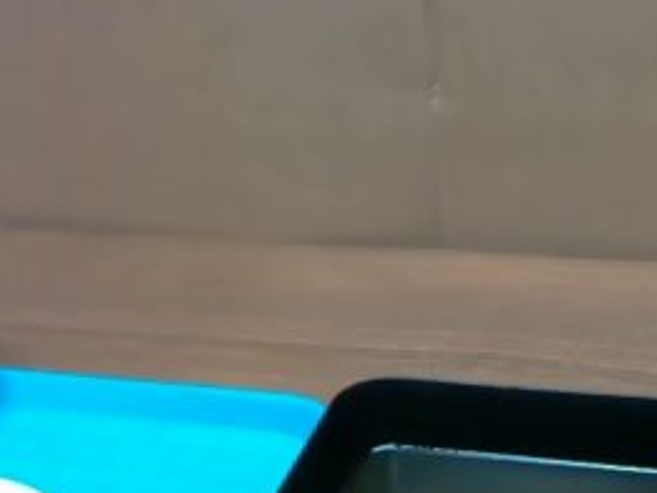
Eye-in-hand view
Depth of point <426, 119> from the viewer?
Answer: I'd estimate 0.622 meters.
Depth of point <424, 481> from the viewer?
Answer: I'd estimate 0.384 meters.
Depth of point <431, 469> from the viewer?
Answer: I'd estimate 0.393 meters.
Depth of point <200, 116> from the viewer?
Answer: I'd estimate 0.682 meters.
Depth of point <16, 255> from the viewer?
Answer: I'd estimate 0.715 meters.
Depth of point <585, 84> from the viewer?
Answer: I'd estimate 0.571 meters.
